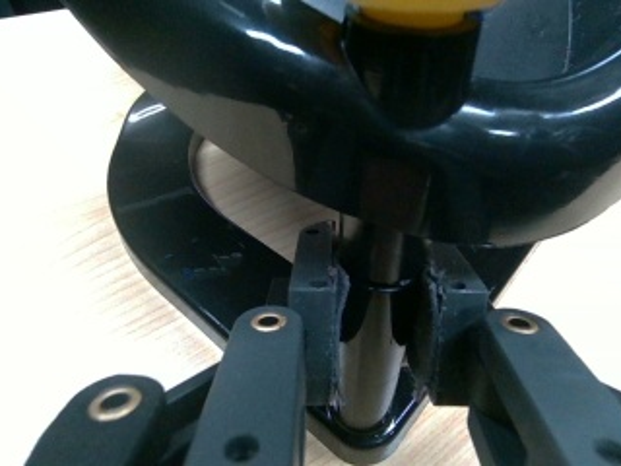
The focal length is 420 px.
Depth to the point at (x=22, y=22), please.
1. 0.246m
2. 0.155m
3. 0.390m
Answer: 3. 0.390m
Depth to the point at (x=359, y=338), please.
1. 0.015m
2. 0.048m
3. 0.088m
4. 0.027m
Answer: 3. 0.088m
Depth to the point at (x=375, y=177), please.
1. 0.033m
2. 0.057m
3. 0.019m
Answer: 2. 0.057m
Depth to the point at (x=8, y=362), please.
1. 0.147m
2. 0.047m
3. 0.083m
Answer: 1. 0.147m
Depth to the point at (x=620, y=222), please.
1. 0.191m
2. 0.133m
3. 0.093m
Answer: 1. 0.191m
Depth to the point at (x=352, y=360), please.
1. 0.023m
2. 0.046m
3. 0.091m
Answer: 3. 0.091m
